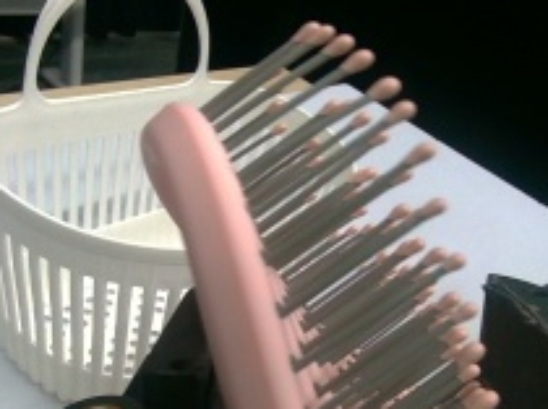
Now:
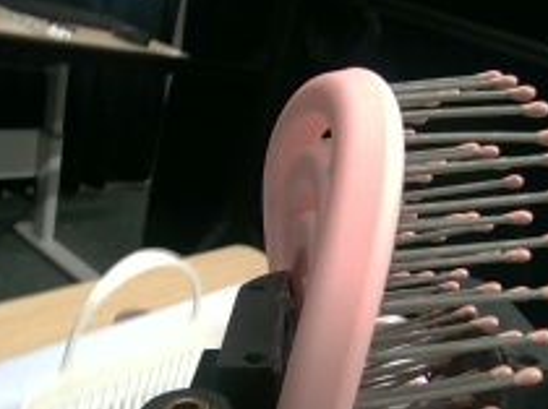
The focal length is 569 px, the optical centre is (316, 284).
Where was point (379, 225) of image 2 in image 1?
moved
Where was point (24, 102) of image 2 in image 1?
out of view
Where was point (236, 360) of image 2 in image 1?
on the gripper
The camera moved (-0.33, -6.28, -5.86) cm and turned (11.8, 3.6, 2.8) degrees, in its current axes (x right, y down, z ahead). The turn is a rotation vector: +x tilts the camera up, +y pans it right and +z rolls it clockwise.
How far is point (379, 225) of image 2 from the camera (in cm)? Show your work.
In image 1: it moved, so can't triangulate
Estimated depth ≈ 6.4 cm
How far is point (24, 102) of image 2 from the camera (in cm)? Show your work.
In image 1: out of view, so can't triangulate
Estimated depth ≈ 167.9 cm
